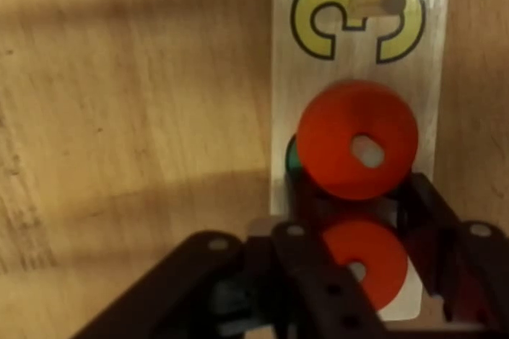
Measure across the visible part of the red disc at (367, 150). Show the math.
Actual span ≈ 3.6 cm
Edges: (317, 96), (397, 183)
Span in pixels = √((397 - 317)² + (183 - 96)²) = 118 px
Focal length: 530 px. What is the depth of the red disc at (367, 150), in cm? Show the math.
Depth = focal length · actual span / span in pixels = 530 · 3.6 / 118 = 16.2 cm
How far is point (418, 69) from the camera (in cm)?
17.7
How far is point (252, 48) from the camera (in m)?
0.172
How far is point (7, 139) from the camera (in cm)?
17.4
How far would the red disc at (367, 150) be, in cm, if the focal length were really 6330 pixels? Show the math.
Depth = focal length · actual span / span in pixels = 6330 · 3.6 / 118 = 193.1 cm
